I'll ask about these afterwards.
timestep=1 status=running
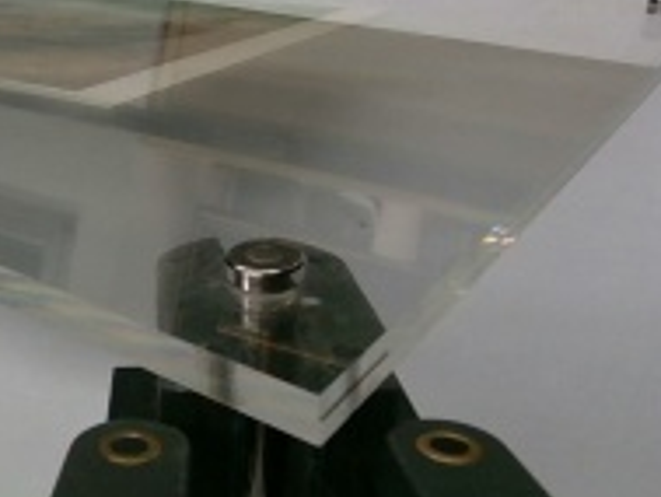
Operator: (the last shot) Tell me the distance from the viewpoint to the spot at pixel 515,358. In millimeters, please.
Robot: About 173 millimetres.
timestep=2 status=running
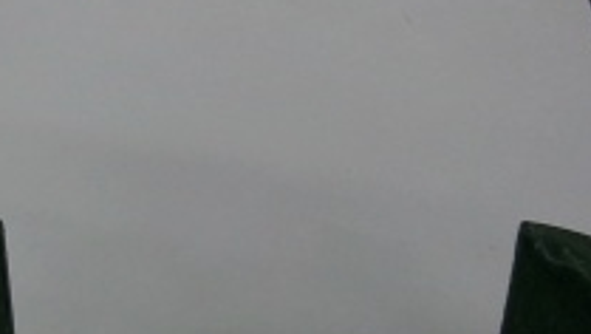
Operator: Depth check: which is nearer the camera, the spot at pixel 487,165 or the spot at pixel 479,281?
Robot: The closer one is the spot at pixel 479,281.
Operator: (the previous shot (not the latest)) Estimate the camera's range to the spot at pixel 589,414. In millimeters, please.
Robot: Its depth is about 162 millimetres.
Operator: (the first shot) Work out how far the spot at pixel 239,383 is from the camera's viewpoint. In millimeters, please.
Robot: Roughly 72 millimetres.
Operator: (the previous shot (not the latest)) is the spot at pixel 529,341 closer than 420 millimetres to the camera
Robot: yep
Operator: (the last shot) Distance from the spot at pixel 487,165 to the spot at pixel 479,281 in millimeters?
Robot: Straight line: 48 millimetres.
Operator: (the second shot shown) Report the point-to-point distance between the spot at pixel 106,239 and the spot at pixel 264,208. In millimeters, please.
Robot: That's roughly 46 millimetres.
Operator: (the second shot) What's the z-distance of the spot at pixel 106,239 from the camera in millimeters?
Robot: Roughly 154 millimetres from the viewpoint.
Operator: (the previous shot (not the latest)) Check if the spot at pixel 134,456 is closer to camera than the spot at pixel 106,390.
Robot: yep
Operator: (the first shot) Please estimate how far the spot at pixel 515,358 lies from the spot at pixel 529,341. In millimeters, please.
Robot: ~6 millimetres
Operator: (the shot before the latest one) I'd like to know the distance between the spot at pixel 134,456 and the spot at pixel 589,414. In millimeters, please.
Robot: Around 116 millimetres, point to point.
